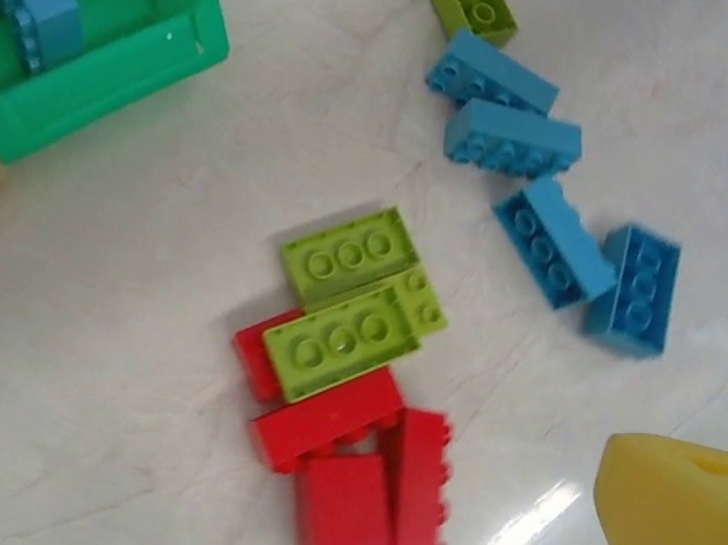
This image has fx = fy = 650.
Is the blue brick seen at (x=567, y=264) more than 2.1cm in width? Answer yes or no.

Yes.

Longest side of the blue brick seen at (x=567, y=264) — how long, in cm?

Around 6.1cm.

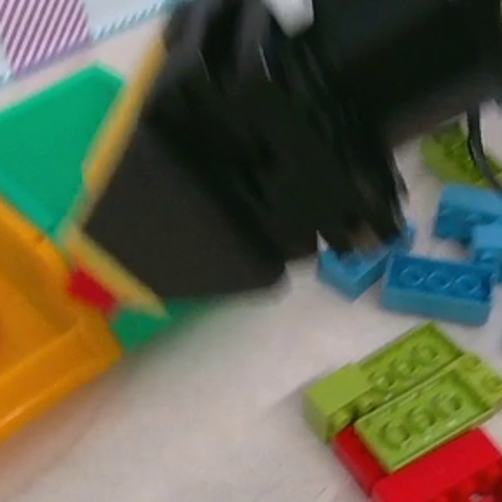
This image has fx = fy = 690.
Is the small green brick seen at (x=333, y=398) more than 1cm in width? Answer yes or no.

Yes.

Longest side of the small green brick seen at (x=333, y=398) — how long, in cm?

Around 3.9cm.

